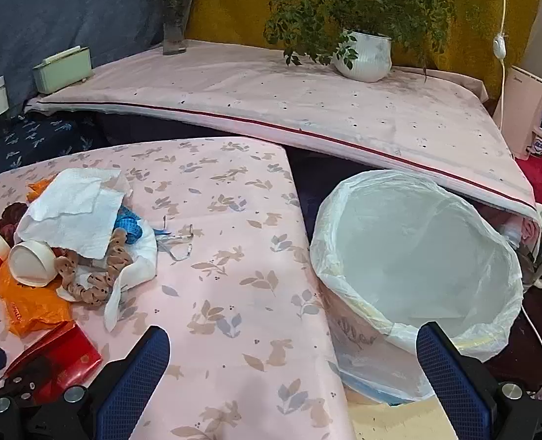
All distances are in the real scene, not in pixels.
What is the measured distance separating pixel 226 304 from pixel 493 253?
13.00 inches

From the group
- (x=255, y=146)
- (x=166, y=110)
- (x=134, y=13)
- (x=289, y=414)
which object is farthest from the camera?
(x=134, y=13)

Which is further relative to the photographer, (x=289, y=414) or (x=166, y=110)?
(x=166, y=110)

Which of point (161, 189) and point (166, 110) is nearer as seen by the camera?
point (161, 189)

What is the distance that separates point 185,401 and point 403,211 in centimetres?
36.3

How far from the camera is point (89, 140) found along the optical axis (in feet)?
2.555

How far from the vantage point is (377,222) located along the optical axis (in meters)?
0.418

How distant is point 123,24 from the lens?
956 millimetres

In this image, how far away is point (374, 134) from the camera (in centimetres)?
45.4

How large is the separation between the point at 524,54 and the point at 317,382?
3.363 ft

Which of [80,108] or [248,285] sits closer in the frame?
[248,285]

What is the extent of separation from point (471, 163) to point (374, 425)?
44.3 centimetres

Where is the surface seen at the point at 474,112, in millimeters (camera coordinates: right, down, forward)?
(547, -310, 661)

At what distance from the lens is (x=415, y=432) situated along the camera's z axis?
0.345 metres

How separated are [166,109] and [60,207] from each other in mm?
355

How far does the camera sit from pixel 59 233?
23.3cm

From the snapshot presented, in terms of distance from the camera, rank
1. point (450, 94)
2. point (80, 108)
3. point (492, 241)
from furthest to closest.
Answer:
point (450, 94)
point (80, 108)
point (492, 241)

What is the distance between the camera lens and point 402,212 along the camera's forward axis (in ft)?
1.336

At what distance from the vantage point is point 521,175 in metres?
0.407

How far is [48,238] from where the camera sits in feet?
0.746

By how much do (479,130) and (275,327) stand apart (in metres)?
0.657

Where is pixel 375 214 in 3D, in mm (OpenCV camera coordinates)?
(145, -8, 409)

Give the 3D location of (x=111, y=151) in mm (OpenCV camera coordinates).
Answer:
(-282, -124, 477)
